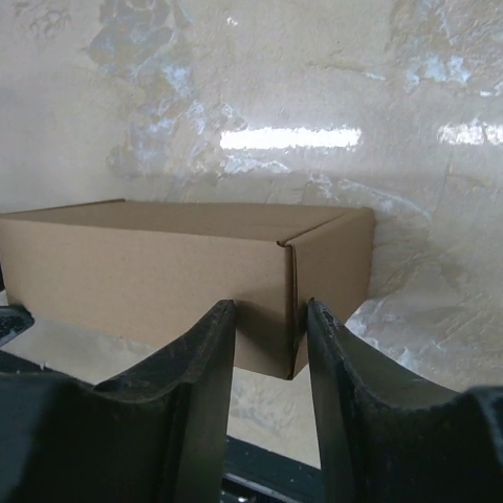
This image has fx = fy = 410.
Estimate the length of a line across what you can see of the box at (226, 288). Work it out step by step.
True size ≈ 19.6 cm
Opposite edges: (4, 281), (366, 294)
Size in pixels = √((366 - 4)² + (294 - 281)²) = 362 px
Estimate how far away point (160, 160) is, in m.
0.282
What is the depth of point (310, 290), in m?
0.150
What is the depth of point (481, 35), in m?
0.183
